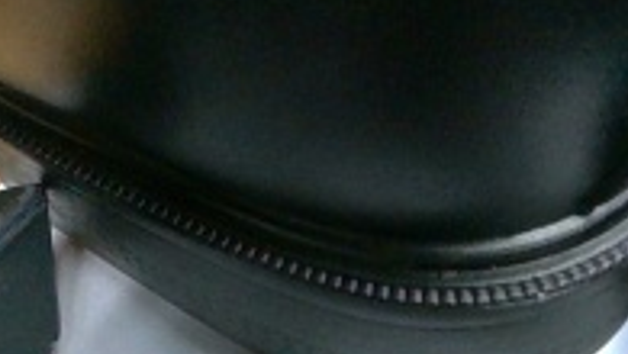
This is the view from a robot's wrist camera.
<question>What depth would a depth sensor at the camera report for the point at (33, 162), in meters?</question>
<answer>0.086 m.</answer>
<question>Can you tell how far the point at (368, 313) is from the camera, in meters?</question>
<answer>0.071 m.</answer>
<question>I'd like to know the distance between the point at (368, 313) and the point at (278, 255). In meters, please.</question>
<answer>0.011 m.</answer>
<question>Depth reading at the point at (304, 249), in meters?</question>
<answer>0.072 m.</answer>
